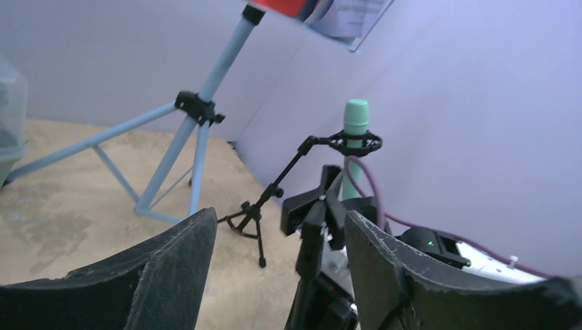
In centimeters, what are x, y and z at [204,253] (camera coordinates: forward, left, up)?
(12.7, 3.9, -3.7)

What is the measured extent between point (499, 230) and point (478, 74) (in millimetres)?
335

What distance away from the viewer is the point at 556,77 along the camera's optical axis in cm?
55.9

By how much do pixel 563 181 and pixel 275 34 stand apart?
741mm

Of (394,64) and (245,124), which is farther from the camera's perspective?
(245,124)

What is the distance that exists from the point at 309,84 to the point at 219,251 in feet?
1.771

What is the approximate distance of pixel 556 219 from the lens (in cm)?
56.2

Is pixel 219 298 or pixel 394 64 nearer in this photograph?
pixel 219 298

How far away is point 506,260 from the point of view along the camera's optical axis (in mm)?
365

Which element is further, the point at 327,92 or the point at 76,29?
the point at 327,92

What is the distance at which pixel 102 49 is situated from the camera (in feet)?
1.880

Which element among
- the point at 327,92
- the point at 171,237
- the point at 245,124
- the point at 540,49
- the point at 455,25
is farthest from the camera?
the point at 245,124

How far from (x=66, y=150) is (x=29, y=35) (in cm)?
23.5

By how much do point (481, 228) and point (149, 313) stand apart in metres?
0.716

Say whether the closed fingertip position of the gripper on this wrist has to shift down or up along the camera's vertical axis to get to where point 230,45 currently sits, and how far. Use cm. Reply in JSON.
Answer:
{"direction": "up", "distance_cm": 18.3}

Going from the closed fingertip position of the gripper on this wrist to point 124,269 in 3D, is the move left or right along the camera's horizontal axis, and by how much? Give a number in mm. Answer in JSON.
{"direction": "left", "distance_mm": 36}

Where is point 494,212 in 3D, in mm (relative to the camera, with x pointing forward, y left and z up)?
(619, -422, -97)

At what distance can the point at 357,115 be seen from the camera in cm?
51.2

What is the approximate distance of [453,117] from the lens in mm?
665

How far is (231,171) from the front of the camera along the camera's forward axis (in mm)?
870

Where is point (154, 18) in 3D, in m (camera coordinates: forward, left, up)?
(0.592, 0.283, 0.298)

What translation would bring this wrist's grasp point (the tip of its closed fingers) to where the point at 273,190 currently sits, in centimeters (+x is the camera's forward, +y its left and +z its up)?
(45.9, 3.6, -2.4)

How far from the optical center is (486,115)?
62.7cm

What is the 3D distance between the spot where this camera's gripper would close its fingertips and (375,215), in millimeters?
245

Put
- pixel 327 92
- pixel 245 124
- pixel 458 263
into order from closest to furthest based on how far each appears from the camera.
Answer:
pixel 458 263 < pixel 327 92 < pixel 245 124

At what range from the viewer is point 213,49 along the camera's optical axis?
0.730 meters

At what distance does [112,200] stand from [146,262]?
55.3 centimetres
